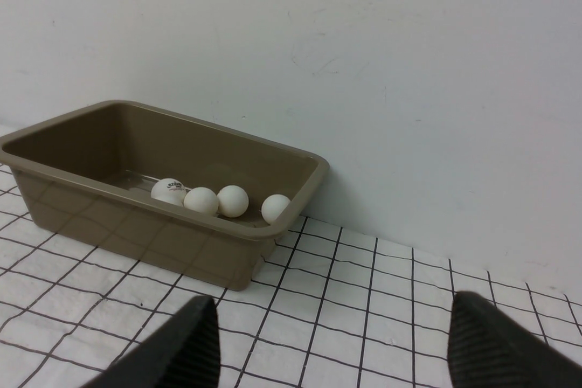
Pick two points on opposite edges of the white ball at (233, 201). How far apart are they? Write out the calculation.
Actual size ≈ 3.6 cm
Edges: (219, 201), (248, 201)
Size in the image = 248 − 219 = 29 px
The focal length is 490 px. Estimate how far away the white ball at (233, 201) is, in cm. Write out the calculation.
Depth = focal length × actual size / size in the image = 490 × 3.6 / 29 = 60.8 cm
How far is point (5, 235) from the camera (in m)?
0.50
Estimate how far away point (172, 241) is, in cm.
47.0
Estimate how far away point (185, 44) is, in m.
0.61
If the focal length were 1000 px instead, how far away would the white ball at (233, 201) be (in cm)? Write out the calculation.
Depth = focal length × actual size / size in the image = 1000 × 3.6 / 29 = 124.1 cm
